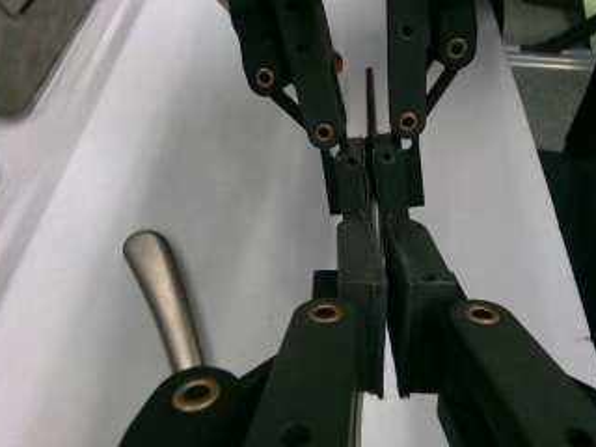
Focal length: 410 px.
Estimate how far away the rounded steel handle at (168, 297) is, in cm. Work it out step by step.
Actual size ≈ 1.5 cm
Edge pixels: (149, 306), (185, 291)
Size in the image = sqrt((185 - 149)^2 + (306 - 291)^2) = 39 px
Depth = focal length * actual size / size in the image = 410 * 1.5 / 39 = 15.8 cm
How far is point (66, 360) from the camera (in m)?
0.15
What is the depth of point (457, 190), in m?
0.20
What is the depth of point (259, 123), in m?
0.21
